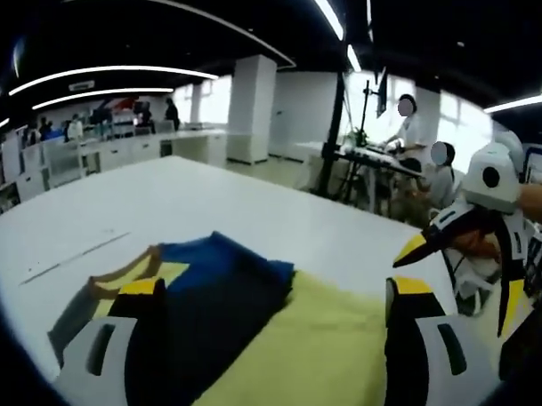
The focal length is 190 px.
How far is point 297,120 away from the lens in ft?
14.66

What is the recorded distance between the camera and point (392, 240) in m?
0.35

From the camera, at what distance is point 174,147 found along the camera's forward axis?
3071 millimetres

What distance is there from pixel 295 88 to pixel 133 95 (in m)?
5.08

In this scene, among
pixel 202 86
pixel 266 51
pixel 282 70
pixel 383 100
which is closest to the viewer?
pixel 383 100

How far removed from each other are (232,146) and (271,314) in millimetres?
4270

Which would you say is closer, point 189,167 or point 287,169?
point 189,167

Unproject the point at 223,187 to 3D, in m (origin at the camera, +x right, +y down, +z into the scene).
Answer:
(-0.139, -0.047, 0.546)

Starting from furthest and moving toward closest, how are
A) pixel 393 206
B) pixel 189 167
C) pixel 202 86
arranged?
pixel 202 86, pixel 393 206, pixel 189 167

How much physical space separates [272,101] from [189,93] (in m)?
3.18

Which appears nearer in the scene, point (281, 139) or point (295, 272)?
point (295, 272)

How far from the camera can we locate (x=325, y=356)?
5.36 inches

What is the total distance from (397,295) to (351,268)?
219 millimetres

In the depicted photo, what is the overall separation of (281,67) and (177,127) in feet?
10.19

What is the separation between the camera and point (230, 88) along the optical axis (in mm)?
4530

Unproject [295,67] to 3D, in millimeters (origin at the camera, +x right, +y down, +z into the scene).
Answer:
(620, -3606, 4043)

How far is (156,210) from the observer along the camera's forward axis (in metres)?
0.37

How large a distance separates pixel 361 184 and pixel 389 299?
2.11m

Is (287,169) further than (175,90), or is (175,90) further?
(175,90)

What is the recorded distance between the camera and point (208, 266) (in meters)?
0.24

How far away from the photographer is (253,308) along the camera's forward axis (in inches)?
7.36

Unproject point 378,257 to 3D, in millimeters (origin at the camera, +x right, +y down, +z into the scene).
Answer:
(196, 100, 295)

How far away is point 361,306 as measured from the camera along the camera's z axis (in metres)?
0.20
